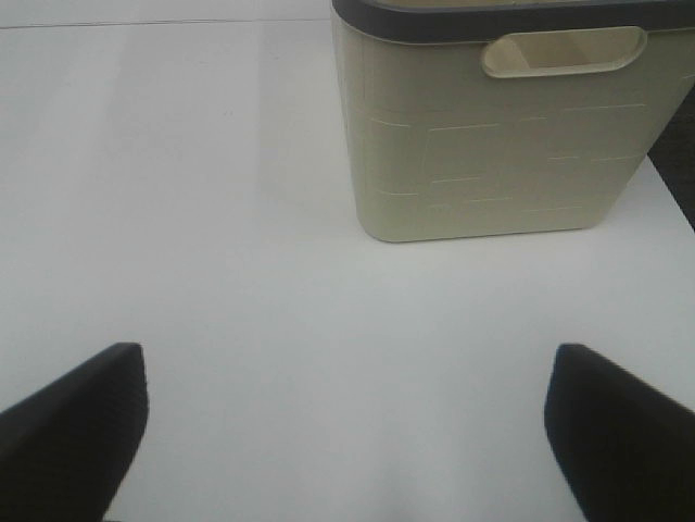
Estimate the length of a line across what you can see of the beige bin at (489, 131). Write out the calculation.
Physical size: about 21.4 cm
Opposite edges: (344, 121), (668, 121)
Size in the image = 668 - 344 = 324 px
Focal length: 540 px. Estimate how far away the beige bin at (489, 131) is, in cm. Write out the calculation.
Depth = focal length * physical size / size in the image = 540 * 21.4 / 324 = 35.7 cm
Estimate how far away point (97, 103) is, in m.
0.561
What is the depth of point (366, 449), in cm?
34.7
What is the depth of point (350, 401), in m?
0.367
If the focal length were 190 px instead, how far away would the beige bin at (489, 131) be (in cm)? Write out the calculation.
Depth = focal length * physical size / size in the image = 190 * 21.4 / 324 = 12.5 cm
